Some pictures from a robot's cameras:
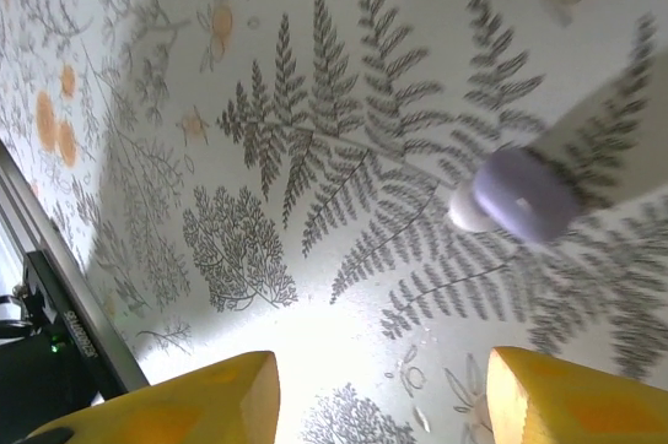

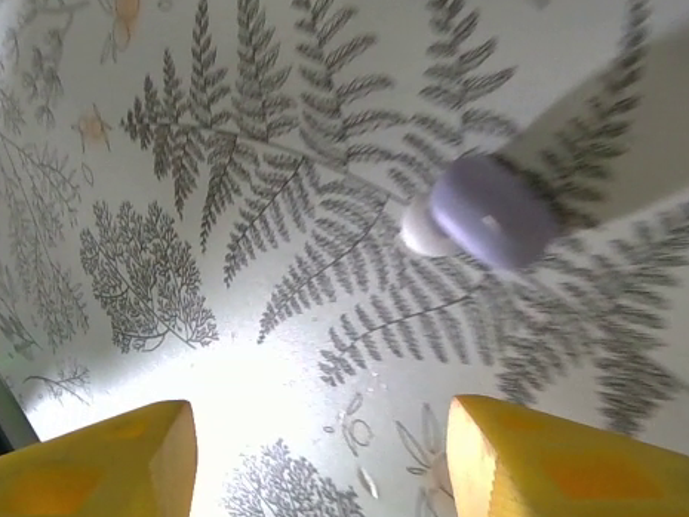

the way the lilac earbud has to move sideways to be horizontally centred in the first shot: left.
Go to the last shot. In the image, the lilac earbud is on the right.
